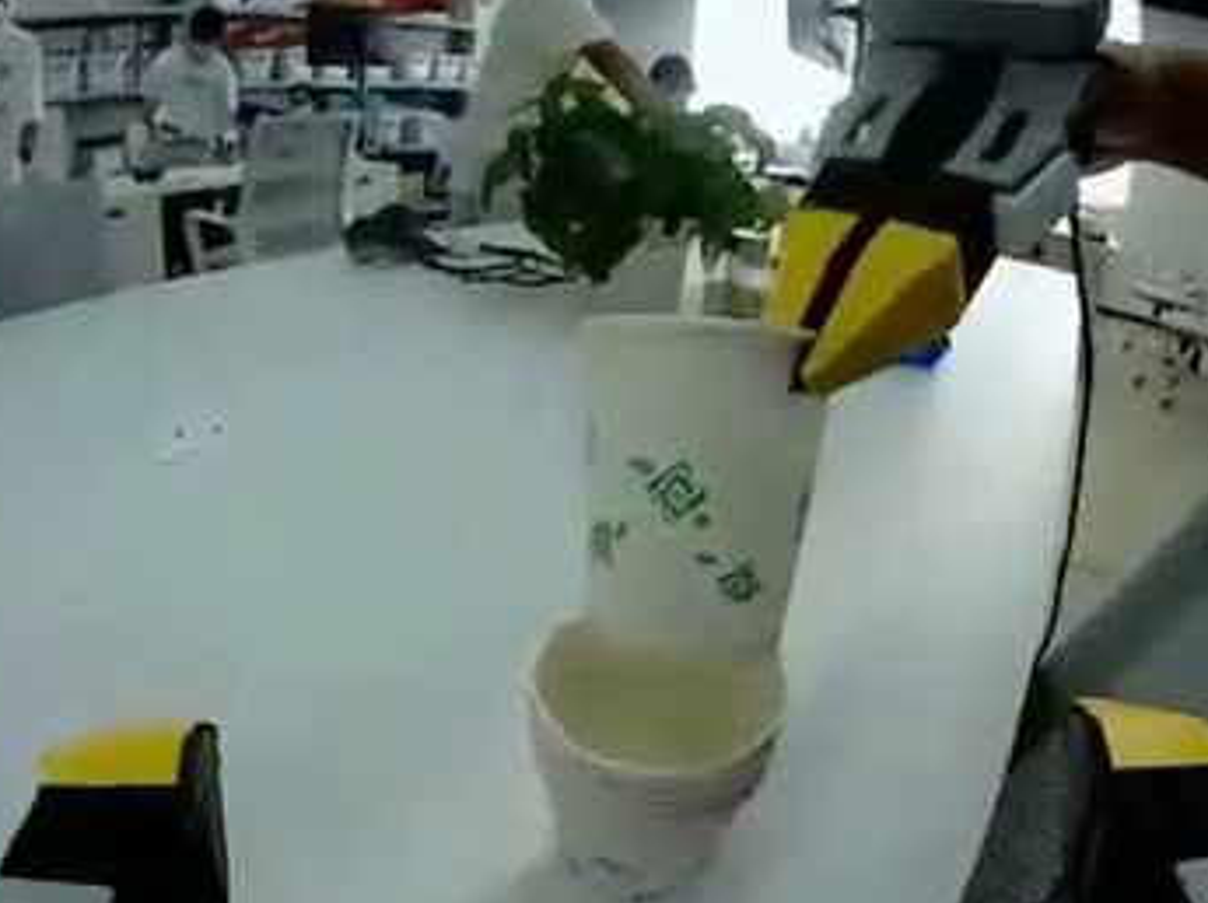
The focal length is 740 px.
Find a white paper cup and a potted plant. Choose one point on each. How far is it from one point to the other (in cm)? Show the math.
White paper cup: at (702, 432), depth ≈ 17.0 cm
Potted plant: at (614, 180), depth ≈ 83.1 cm
Gap in the image plane ≈ 24.3 cm
Depth gap = 83.1 − 17.0 = 66.1 cm
Straight-line distance = √(gap in the image plane² + depth gap²) = √(24.3² + 66.1²) = 70.4 cm
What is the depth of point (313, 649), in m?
0.336
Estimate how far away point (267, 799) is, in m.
0.242
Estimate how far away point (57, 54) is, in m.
3.487
